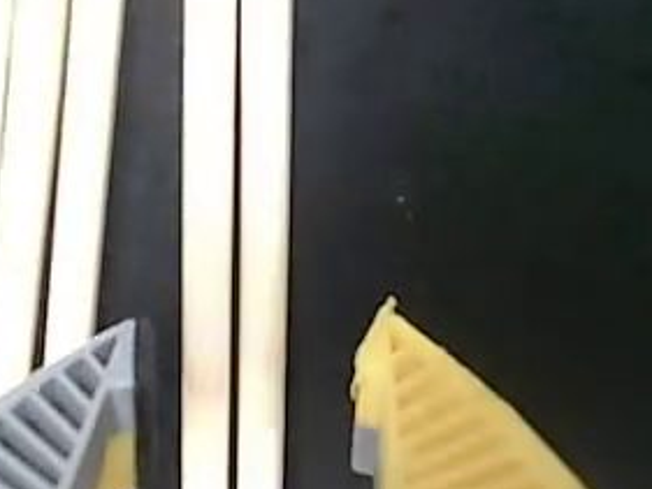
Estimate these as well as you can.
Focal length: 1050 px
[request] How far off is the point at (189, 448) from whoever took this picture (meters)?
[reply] It's roughly 0.133 m from the lens.
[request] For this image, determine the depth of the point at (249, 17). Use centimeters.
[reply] I'd say 11.9 cm.
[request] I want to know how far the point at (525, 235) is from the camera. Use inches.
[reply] Its depth is about 5.1 in.
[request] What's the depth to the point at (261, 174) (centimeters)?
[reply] Maybe 12.4 cm.
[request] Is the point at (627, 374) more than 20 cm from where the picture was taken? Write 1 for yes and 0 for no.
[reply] 0
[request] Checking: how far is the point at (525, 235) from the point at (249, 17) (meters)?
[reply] Best guess: 0.042 m.
